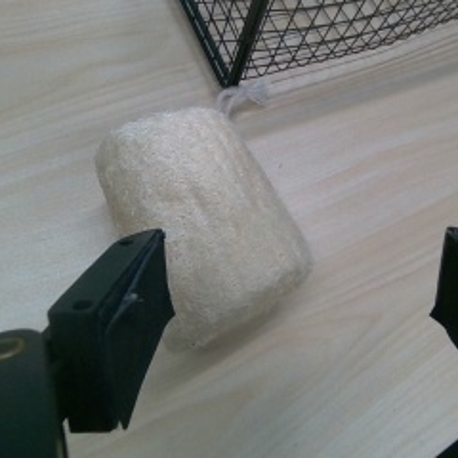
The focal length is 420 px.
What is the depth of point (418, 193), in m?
0.24
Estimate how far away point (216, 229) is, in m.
0.14
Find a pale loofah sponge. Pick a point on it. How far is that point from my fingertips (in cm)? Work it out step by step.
Where the fingertips would meet: at (298, 256), depth: about 11.4 cm
Pale loofah sponge: at (186, 186), depth: about 14.0 cm
Ahead = object depth - fingertip depth = 14.0 - 11.4 = 2.6 cm
Right of the fingertips: about -3.6 cm
Down from the fingertips: about -2.2 cm
Total distance = sqrt(ahead^2 + right^2 + down^2) = sqrt(2.6^2 + (-3.6)^2 + (-2.2)^2) = 5.0 cm
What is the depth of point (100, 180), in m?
0.15
